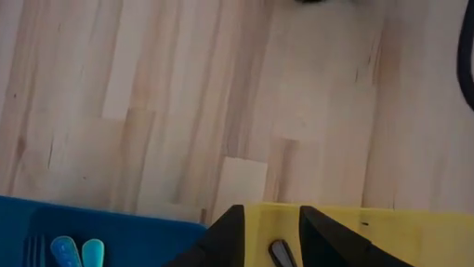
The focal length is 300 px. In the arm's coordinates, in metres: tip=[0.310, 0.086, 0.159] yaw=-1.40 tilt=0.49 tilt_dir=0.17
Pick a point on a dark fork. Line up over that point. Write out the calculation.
Dark fork: at (33, 243)
Spot straight below the gripper: (264, 217)
Error right in the image ~ -0.206 m
Error up in the image ~ -0.021 m
Image right, in the arm's axes = (cos(yaw), sin(yaw)) = (cos(-1.40), sin(-1.40)) = (0.170, -0.985)
Image up, in the arm's axes = (-sin(yaw), cos(yaw)) = (0.985, 0.170)
Move = error right * image right + error up * image up = -0.206 * (0.170, -0.985) + (-0.021) * (0.985, 0.170) = (-0.056, 0.199) m
New position = tip + move = (0.310, 0.086) + (-0.056, 0.199) = (0.254, 0.285) m
Length of the move = sqrt((-0.056)**2 + 0.199**2) = 0.207 m
Lined up already (within 0.02 m)? 0.207 >= 0.02, so no
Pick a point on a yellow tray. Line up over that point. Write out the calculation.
Yellow tray: at (439, 241)
Spot straight below the gripper: (264, 217)
Error right in the image ~ 0.167 m
Error up in the image ~ -0.024 m
Image right, in the arm's axes = (cos(yaw), sin(yaw)) = (cos(-1.40), sin(-1.40)) = (0.170, -0.985)
Image up, in the arm's axes = (-sin(yaw), cos(yaw)) = (0.985, 0.170)
Move = error right * image right + error up * image up = 0.167 * (0.170, -0.985) + (-0.024) * (0.985, 0.170) = (0.005, -0.169) m
New position = tip + move = (0.310, 0.086) + (0.005, -0.169) = (0.315, -0.083) m
Length of the move = sqrt(0.005**2 + (-0.169)**2) = 0.169 m
Lined up already (within 0.02 m)? 0.169 >= 0.02, so no
